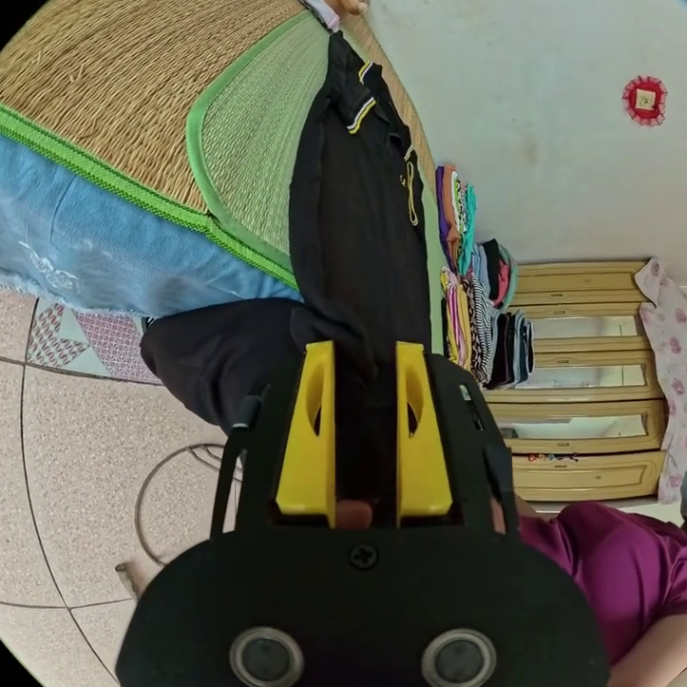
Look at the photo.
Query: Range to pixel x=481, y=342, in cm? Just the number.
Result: 102.1
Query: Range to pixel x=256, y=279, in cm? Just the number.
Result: 29.2
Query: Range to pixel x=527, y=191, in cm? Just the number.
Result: 131.6
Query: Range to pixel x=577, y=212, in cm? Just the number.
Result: 131.8
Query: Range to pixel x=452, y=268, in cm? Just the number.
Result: 146.1
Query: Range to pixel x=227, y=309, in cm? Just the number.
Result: 35.4
